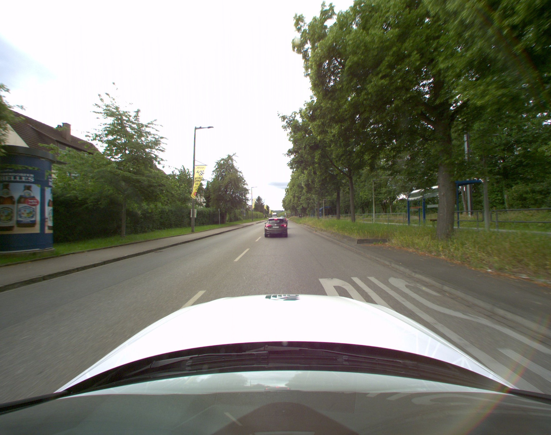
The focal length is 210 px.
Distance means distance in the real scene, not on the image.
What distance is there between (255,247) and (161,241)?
775cm

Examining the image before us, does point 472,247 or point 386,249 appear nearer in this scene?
point 472,247

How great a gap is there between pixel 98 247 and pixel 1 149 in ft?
16.4

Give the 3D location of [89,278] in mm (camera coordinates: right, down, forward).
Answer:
(-5298, 1728, 5761)

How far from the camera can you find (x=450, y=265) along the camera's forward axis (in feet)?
18.7

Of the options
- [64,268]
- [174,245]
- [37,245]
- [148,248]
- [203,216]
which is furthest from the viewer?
[203,216]

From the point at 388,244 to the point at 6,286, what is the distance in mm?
12620

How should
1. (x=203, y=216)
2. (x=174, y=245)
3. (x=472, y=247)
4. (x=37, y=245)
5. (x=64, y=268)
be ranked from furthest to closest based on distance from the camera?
(x=203, y=216)
(x=174, y=245)
(x=37, y=245)
(x=64, y=268)
(x=472, y=247)

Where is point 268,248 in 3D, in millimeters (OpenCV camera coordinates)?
(-535, 1591, 10229)

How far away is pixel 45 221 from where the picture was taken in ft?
26.8

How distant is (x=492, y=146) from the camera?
6.91 meters

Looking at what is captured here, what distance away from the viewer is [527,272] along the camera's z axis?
4474mm

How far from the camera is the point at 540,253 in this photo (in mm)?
4508

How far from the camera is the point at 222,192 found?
36.9 metres

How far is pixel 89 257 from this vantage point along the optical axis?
27.8ft

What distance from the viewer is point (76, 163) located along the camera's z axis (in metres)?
11.7

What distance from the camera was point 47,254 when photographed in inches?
319

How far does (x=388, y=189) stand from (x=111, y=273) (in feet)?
130

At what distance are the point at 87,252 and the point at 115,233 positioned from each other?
7263 mm

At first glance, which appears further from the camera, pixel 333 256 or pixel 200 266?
pixel 333 256

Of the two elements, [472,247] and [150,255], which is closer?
[472,247]

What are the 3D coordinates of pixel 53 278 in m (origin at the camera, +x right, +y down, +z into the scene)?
(-6.44, 1.75, 5.87)

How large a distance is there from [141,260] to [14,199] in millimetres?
4776
